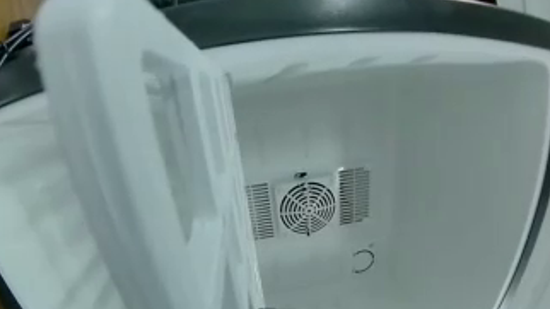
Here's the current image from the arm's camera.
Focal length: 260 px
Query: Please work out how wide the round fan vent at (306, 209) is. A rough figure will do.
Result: Probably around 8 cm.
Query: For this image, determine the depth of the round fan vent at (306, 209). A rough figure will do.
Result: 36 cm.
